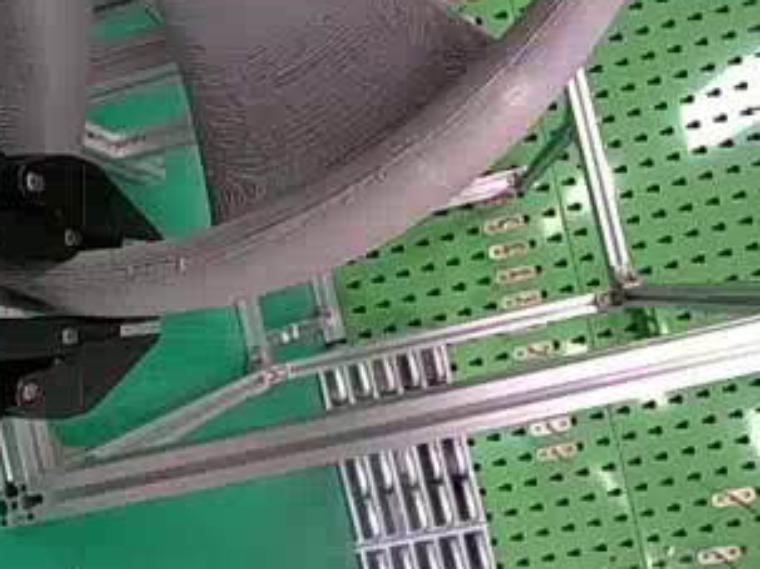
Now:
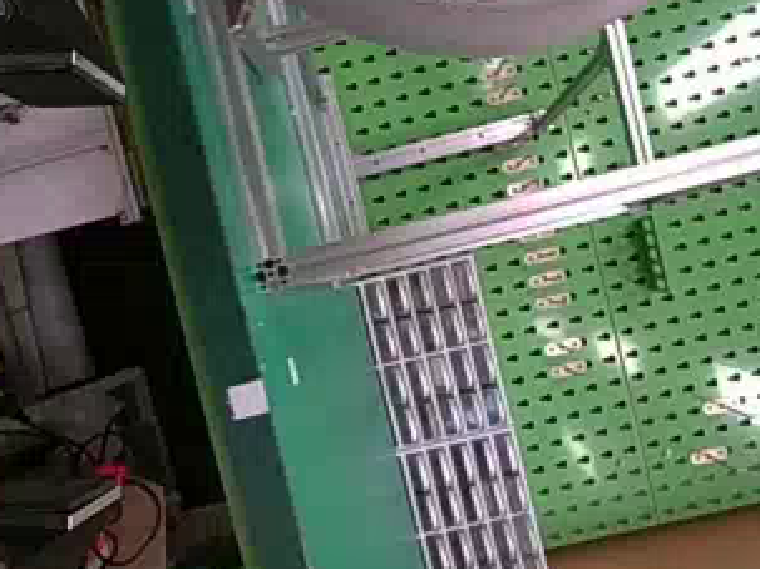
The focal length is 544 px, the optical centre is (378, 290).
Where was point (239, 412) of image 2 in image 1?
out of view
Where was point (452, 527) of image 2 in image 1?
out of view
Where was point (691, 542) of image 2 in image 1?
out of view
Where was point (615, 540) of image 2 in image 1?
out of view
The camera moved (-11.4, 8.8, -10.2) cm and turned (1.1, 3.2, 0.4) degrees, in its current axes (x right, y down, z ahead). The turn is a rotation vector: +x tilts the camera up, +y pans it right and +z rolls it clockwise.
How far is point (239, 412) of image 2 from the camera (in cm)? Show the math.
Same point in image 1: out of view, so can't triangulate
Depth ≈ 30.4 cm
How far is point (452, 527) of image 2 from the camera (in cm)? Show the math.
Same point in image 1: out of view, so can't triangulate
Depth ≈ 101.6 cm
